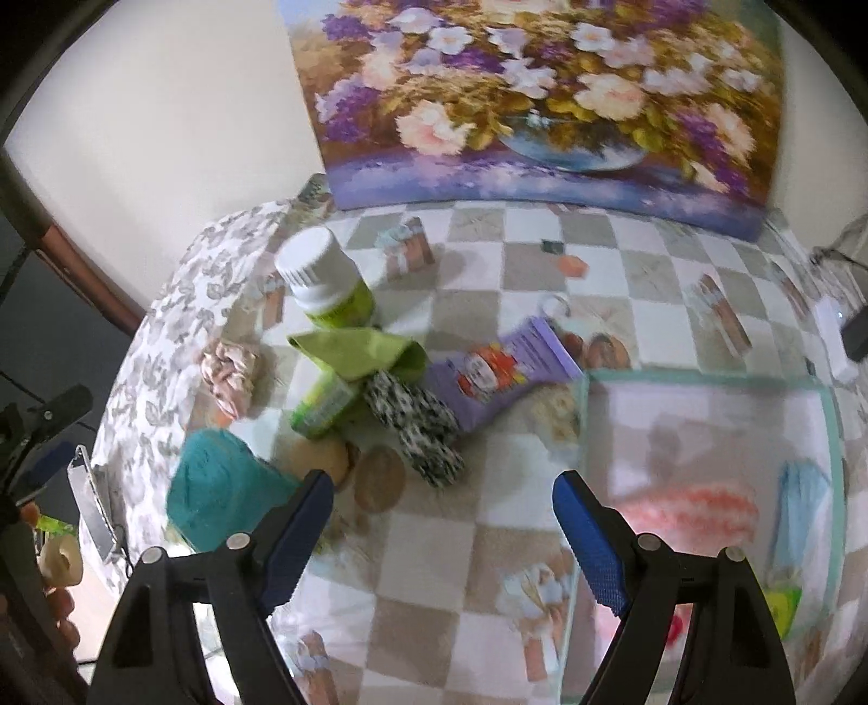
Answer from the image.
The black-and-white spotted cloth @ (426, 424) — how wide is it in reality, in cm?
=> approx. 3.8 cm
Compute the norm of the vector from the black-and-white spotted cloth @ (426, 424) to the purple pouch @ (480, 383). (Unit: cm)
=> approx. 5.2 cm
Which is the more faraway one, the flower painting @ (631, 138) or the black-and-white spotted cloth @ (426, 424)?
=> the flower painting
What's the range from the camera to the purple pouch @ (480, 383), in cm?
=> approx. 23.1 cm
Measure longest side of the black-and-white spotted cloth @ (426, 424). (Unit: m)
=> approx. 0.086 m
